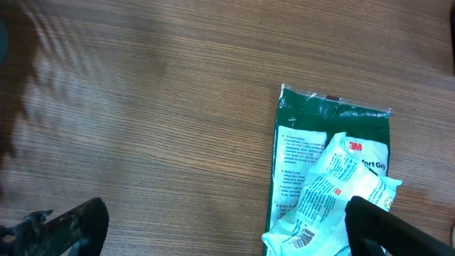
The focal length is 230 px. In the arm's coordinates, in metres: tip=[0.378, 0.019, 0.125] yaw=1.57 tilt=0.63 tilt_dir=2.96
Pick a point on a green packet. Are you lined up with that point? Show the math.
Green packet: pixel (316, 116)
Where the gripper would land if lowered straight down: (208, 185)
Offset right in the picture ≈ 0.114 m
Offset up in the picture ≈ 0.073 m
Picture right, in the arm's axes = (cos(yaw), sin(yaw)) = (cos(1.57), sin(1.57)) = (0.001, 1.000)
Picture up, in the arm's axes = (-sin(yaw), cos(yaw)) = (-1.000, 0.001)
Move = offset right × picture right + offset up × picture up = 0.114 × (0.001, 1.000) + 0.073 × (-1.000, 0.001) = (-0.073, 0.114) m
Target = tip + move = (0.378, 0.019) + (-0.073, 0.114) = (0.305, 0.133) m
Distance to move = √((-0.073)² + 0.114²) = 0.135 m
Lined up (within 0.02 m)? 0.135 ≥ 0.02, so no
